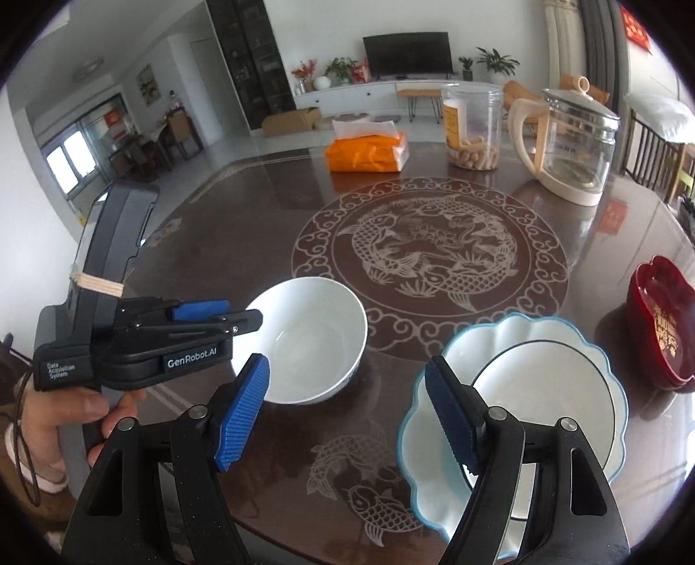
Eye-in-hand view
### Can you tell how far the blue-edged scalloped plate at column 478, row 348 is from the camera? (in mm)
177mm.

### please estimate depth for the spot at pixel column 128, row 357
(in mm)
89mm.

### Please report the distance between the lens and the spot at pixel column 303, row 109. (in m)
2.419m.

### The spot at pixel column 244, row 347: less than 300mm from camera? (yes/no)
Yes.

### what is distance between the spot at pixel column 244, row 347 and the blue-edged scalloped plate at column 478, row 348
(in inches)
7.5in.

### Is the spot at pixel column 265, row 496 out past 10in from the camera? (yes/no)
No.

